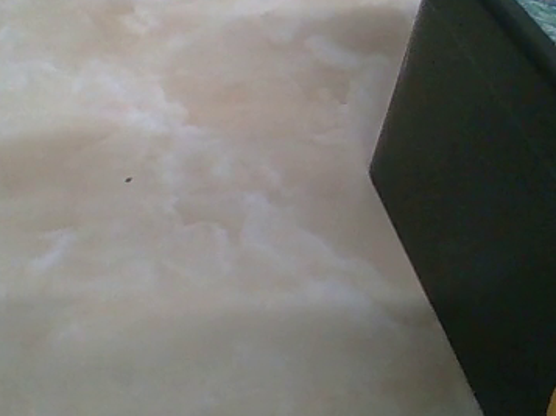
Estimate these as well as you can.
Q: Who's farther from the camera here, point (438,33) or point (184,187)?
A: point (184,187)
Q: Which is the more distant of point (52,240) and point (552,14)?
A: point (52,240)
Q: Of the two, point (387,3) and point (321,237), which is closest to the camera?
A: point (321,237)
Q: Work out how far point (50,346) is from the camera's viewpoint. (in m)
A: 0.160
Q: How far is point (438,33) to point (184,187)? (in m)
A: 0.091
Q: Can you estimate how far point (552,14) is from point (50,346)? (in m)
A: 0.142
